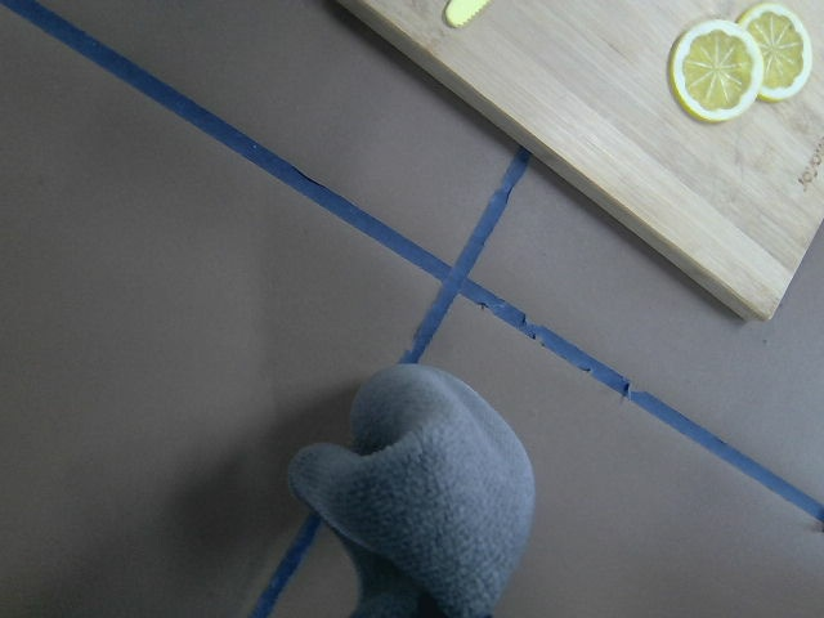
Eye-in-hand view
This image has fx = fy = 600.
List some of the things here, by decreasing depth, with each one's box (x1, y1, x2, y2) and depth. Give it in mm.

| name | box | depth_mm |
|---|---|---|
| lemon slice | [738, 3, 812, 102] | 368 |
| wooden cutting board | [341, 0, 824, 319] | 364 |
| lemon slice | [670, 19, 763, 122] | 353 |

